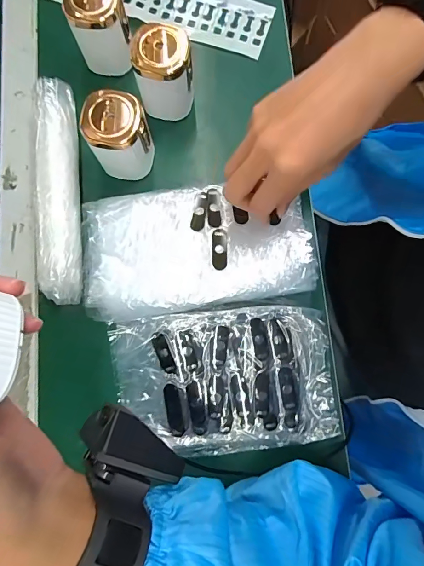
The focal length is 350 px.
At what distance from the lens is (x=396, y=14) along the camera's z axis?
24.2 cm

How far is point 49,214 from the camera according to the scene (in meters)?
0.34

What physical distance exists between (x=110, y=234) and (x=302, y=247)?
0.623 feet

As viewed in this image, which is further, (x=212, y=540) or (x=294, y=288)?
(x=294, y=288)

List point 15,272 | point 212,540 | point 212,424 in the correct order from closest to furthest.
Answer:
point 212,540
point 212,424
point 15,272

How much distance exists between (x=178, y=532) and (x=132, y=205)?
0.27 meters

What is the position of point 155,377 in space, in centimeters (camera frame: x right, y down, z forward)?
(-5.4, 9.0, 33.5)

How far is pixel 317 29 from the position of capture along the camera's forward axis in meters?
1.02

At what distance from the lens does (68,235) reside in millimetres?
339

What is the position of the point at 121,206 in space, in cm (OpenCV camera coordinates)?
(-9.1, -7.6, 34.9)

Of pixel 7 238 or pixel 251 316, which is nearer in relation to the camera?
pixel 251 316

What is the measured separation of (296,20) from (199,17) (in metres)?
0.79

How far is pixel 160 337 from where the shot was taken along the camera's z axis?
33.4 centimetres

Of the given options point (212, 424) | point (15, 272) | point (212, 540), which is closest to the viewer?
point (212, 540)

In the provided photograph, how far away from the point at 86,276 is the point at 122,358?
0.09 m

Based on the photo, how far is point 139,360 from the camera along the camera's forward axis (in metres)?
0.33

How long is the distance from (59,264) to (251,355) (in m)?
0.20

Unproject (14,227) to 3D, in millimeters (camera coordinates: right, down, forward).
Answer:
(-214, -60, 378)

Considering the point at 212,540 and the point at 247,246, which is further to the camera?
the point at 247,246

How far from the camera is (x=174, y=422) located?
1.089 ft

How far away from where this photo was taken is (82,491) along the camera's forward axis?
190mm

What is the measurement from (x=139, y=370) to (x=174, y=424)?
61 millimetres

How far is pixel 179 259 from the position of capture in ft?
1.11
